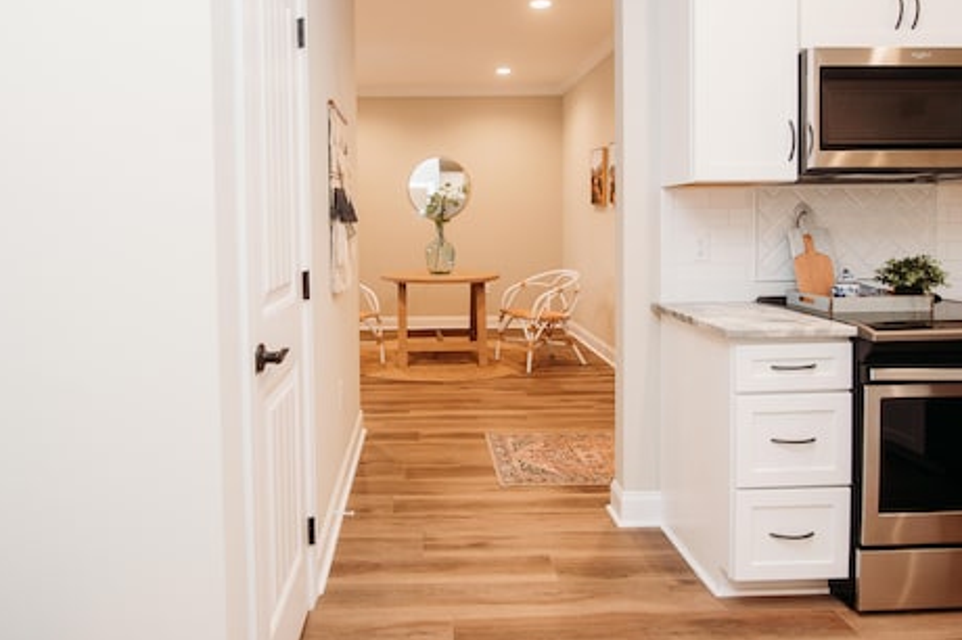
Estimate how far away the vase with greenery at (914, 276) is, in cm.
256.6
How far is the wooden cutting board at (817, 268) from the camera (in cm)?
268.9
